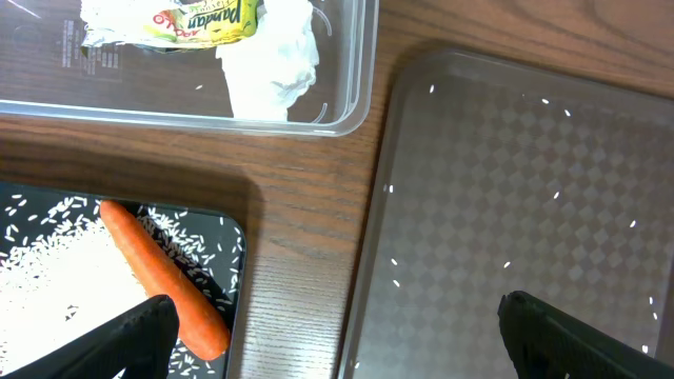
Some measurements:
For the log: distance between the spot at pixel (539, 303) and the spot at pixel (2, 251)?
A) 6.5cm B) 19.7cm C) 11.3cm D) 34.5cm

D) 34.5cm

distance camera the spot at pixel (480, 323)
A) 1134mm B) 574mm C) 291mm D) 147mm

C) 291mm

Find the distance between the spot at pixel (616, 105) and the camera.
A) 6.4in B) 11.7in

B) 11.7in

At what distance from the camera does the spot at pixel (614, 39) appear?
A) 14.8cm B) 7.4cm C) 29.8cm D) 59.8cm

C) 29.8cm

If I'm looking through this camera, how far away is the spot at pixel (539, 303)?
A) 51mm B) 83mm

B) 83mm

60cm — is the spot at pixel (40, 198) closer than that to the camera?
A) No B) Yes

B) Yes

